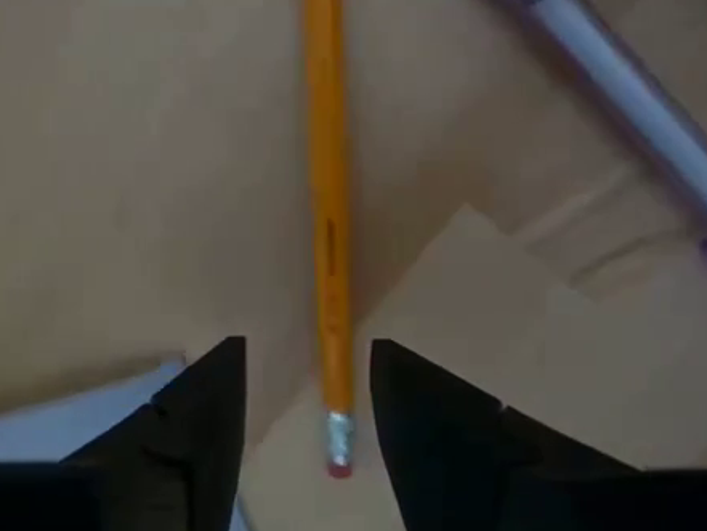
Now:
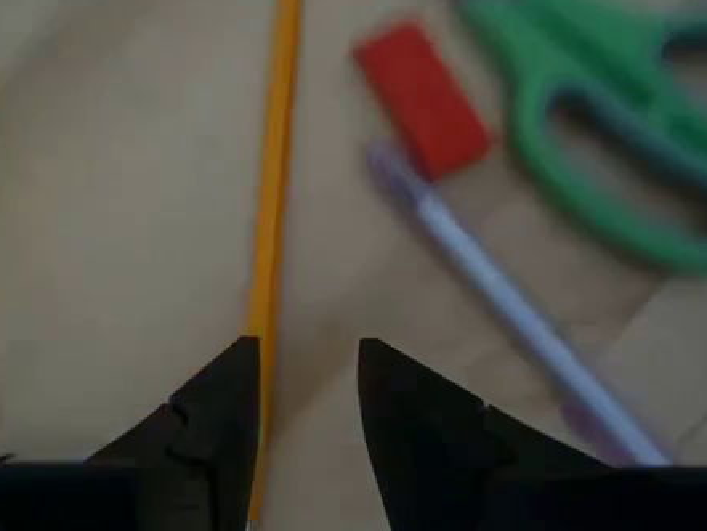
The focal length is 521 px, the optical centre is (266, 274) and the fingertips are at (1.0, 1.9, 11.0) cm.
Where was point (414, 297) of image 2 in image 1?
[527, 129]
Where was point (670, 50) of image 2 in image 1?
out of view
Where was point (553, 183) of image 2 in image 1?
out of view
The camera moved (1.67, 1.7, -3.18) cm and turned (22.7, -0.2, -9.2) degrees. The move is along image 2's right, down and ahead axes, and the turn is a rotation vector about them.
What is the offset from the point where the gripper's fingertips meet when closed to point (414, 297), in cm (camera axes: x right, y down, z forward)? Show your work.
In image 1: (527, 129)
Lens distortion: small
Corrected for the turn = (527, 129) rotated by (-22.7, 0.2, 9.2) degrees = (529, 382)
Disparity in x = 529 - 414 = 115 px
Pixels from centre = 529 - 266 = 263 px
Depth = (focal length · move right - pixels from centre · move ahead) / disparity = (521 · 1.67 - 263 · (-3.18)) / 115 = (870.07 - (-836.34)) / 115 = 1706.41 / 115 = 14.8 cm
Right of the camera = (x - centre x) · depth / focal length = (414 - 266) · 14.8 / 521 = 4.2 cm
Down from the camera = (y - centre y) · depth / focal length = (297 - 274) · 14.8 / 521 = 0.7 cm
From the fingertips = (right, down, depth) - fingertips = (4.2, 0.7, 14.8) - (1.0, 1.9, 11.0) = (3.2, -1.2, 3.8) cm
Would the fingertips close on that exact spot? no
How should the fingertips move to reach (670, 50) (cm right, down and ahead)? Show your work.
In image 1: out of view, so can't triangulate
Depth ≈ 15.1 cm
Right of the camera ≈ 11.9 cm
Down from the camera ≈ -6.6 cm
From the fingertips = (right, down, depth) - fingertips = (11.9, -6.6, 15.1) - (1.0, 1.9, 11.0) = (10.9, -8.5, 4.1) cm
Would the fingertips close on that exact spot? no
